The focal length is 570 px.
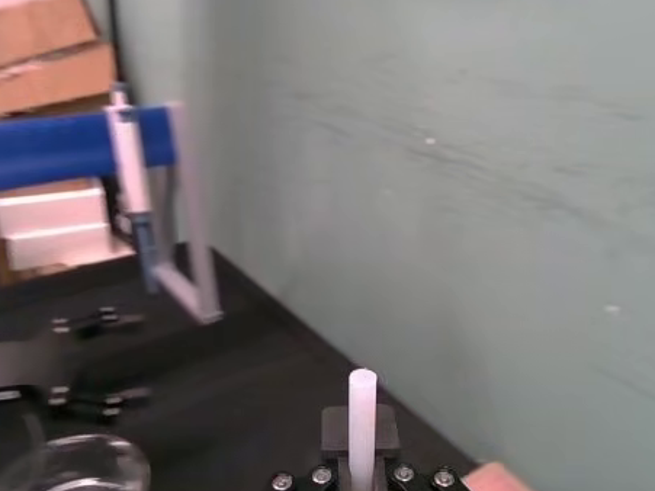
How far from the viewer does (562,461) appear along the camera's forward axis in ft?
2.719

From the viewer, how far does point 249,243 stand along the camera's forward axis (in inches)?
58.77

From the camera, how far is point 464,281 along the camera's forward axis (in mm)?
898

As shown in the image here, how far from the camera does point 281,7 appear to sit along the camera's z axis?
1.116 meters

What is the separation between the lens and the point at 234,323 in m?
0.760

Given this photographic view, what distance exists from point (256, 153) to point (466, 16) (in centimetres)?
67.9

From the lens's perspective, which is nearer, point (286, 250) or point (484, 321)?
point (484, 321)

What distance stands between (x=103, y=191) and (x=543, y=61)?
62.14 inches

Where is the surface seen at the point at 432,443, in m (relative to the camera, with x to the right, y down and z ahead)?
(0.104, 0.197, 0.578)

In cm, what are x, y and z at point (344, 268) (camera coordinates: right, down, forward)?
(3.5, 4.4, 115.8)

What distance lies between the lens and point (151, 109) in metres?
0.672

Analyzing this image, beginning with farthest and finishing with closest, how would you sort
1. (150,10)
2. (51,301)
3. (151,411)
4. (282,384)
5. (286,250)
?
(150,10) > (286,250) > (51,301) > (282,384) > (151,411)

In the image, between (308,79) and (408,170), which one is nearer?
(408,170)

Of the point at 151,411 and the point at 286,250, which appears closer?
the point at 151,411

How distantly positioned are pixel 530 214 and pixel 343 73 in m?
0.435

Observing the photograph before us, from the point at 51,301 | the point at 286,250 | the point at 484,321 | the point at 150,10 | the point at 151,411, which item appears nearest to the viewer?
the point at 151,411

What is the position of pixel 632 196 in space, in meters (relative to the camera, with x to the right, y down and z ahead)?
(0.349, -0.056, 0.650)

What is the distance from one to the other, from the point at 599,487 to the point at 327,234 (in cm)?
64.0

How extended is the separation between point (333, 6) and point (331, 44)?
0.065 m

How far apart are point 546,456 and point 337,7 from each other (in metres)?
0.795

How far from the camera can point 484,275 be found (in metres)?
0.862

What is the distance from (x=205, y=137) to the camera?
1.545m

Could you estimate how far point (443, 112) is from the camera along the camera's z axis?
0.845 meters
